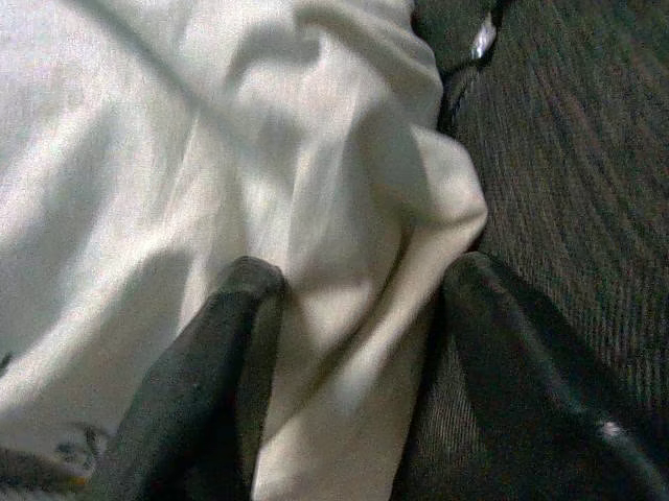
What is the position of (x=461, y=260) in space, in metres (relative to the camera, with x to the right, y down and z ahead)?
(0.030, 0.003, 0.103)

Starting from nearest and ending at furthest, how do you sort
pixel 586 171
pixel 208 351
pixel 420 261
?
pixel 208 351 < pixel 586 171 < pixel 420 261

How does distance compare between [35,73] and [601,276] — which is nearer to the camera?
[601,276]

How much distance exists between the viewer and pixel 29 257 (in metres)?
0.095

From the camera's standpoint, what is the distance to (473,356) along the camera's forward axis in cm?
8.5

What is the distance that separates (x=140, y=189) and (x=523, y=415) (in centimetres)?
9.0

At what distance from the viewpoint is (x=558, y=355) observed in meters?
0.064

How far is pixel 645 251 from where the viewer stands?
0.073 meters

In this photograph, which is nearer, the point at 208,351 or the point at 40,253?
the point at 208,351

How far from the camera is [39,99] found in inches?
3.99

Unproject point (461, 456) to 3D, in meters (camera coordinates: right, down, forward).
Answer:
(0.030, 0.049, 0.101)

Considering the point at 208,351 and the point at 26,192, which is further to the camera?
the point at 26,192

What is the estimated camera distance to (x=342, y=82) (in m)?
0.103

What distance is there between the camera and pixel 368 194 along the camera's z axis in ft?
0.335

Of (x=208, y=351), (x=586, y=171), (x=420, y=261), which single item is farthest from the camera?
(x=420, y=261)

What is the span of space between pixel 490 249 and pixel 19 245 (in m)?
0.111

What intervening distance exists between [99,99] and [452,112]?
0.103 meters

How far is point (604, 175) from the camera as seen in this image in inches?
3.27

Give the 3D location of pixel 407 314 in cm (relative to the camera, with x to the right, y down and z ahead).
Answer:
(1.8, 1.7, 10.7)

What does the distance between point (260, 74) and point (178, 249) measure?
0.047 m

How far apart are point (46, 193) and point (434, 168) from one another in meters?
0.093

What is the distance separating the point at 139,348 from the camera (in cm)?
9.7
